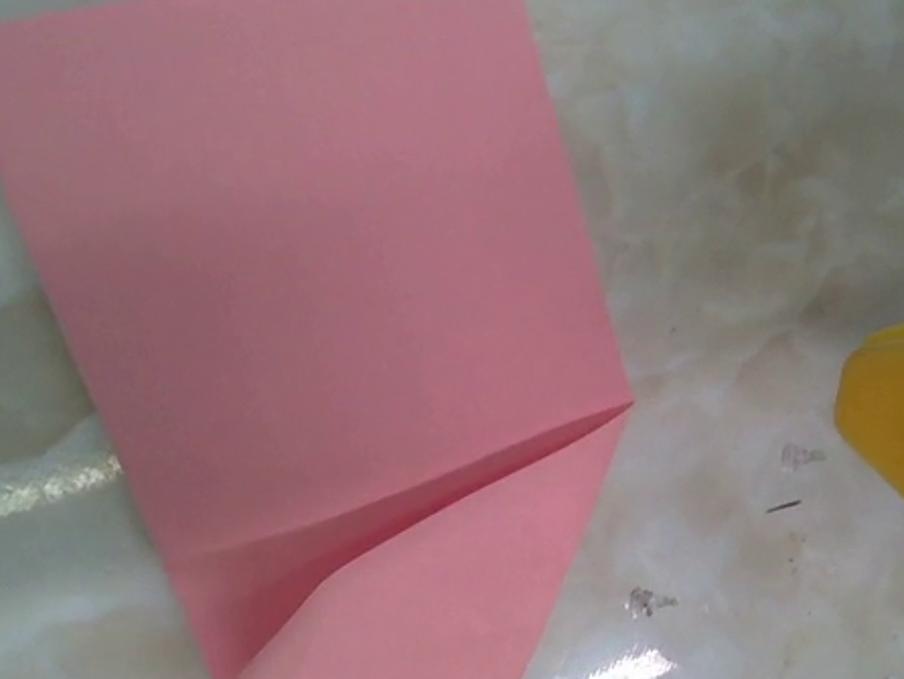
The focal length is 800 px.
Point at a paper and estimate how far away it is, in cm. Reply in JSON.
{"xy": [294, 199], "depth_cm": 14.9}
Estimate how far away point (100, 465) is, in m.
0.14
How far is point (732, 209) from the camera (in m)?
0.19
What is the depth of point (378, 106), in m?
0.15
